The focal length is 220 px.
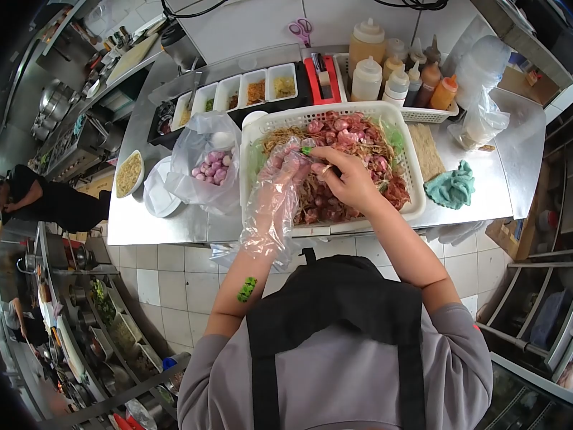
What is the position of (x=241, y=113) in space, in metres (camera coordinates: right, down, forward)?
(-0.123, -0.272, 0.538)

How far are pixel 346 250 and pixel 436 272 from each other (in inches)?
37.50

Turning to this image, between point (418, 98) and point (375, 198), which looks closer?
point (375, 198)

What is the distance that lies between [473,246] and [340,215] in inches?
47.50

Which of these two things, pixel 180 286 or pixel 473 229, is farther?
pixel 180 286

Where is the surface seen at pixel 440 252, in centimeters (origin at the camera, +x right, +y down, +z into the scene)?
(91.5, 22.3, 106.7)

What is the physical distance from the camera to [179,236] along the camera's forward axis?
1.803 ft

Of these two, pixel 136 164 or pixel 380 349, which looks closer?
pixel 380 349

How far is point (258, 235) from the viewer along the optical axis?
1.097 ft

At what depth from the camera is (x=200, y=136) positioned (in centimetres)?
49.0

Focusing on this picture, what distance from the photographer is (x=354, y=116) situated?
414mm

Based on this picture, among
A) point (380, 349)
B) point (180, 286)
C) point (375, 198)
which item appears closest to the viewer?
point (380, 349)

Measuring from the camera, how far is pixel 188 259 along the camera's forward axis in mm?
1445

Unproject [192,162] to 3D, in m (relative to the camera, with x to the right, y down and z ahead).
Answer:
(-0.259, -0.143, 0.551)

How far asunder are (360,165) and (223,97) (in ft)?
1.496

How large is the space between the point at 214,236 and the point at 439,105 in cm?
66.3

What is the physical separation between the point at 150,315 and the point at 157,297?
20.2 centimetres

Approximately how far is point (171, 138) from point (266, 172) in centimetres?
39.6

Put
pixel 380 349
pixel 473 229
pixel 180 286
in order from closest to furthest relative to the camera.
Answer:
pixel 380 349
pixel 473 229
pixel 180 286

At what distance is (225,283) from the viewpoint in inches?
14.58

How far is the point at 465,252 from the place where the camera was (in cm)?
100.7

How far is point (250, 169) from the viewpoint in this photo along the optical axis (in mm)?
415

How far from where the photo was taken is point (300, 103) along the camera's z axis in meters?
0.496
